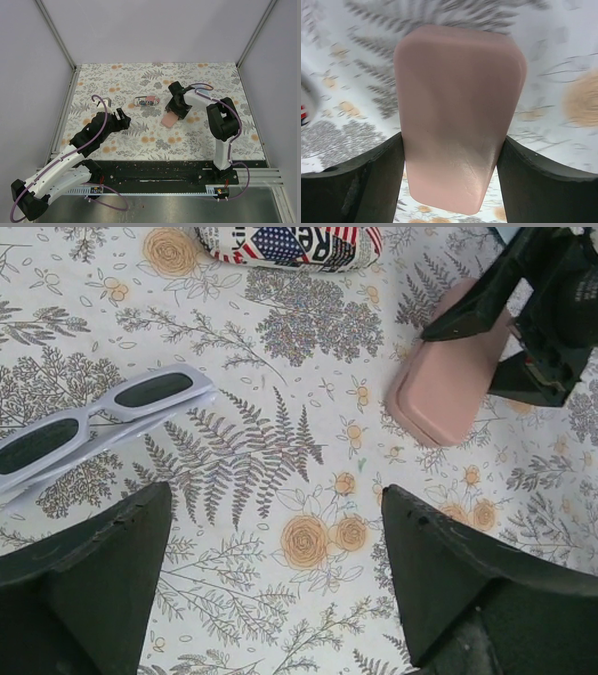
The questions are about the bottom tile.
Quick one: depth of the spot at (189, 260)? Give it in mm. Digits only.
324
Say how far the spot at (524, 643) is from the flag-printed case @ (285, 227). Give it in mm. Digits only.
320
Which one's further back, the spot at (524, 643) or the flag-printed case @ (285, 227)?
flag-printed case @ (285, 227)
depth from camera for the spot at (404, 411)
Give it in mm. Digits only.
371
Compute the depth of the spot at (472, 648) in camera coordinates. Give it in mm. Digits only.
82
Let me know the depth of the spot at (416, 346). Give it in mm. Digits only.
410
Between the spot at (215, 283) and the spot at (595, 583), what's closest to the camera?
spot at (595, 583)
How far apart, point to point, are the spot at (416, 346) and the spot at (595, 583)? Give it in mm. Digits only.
354
